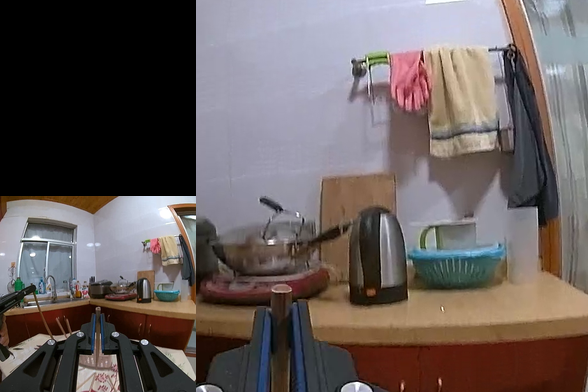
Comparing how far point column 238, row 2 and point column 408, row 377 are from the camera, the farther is point column 238, row 2.
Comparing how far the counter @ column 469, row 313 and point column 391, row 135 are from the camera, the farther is point column 391, row 135.
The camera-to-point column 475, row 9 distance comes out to 1.32 metres.
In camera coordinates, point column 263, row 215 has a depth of 1.37 metres.
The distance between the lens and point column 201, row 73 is 1.43 metres.
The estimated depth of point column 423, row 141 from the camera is 1.32 metres.
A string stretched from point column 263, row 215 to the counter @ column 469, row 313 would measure 0.87 metres.
